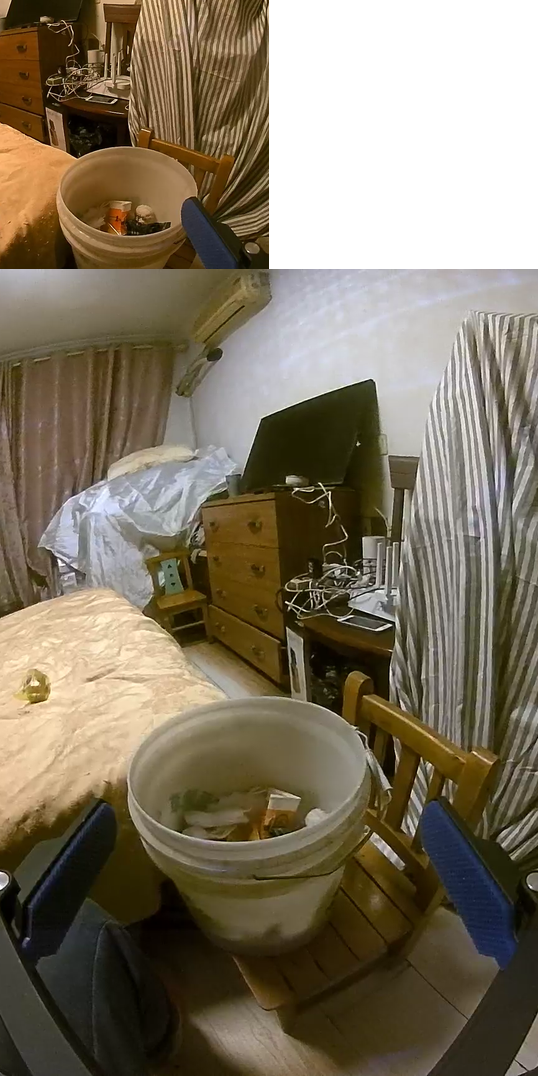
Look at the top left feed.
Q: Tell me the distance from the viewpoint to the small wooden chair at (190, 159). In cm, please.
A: 55.4 cm
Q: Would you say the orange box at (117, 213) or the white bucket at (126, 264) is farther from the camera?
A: the orange box
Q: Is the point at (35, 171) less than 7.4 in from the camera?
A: no
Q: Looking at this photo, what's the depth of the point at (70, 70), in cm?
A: 128.2 cm
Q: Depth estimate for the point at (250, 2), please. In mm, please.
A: 685 mm
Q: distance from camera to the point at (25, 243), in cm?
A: 31.2 cm
